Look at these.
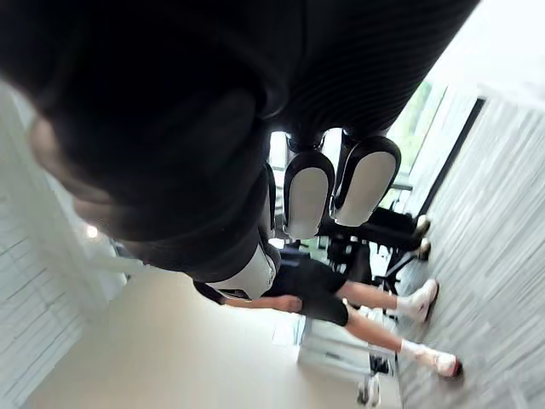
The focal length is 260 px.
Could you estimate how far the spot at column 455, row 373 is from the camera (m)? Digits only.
1.138
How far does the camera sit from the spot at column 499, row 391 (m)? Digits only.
0.888
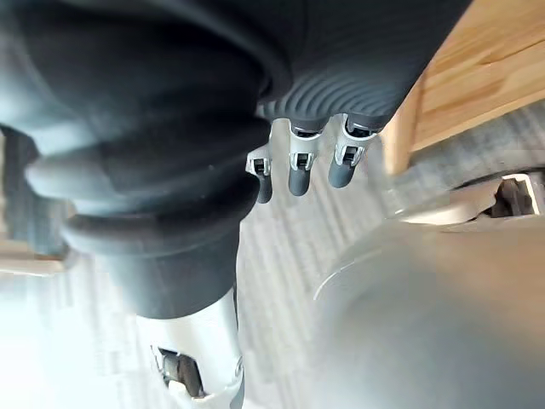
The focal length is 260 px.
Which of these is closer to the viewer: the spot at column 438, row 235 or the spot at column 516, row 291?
spot at column 516, row 291
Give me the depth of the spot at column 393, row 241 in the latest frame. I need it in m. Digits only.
0.123
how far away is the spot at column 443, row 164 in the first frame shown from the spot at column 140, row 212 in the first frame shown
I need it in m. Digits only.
1.918
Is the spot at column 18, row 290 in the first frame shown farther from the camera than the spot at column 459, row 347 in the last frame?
yes
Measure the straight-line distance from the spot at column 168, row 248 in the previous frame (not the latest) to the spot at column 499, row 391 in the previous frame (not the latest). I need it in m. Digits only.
1.328
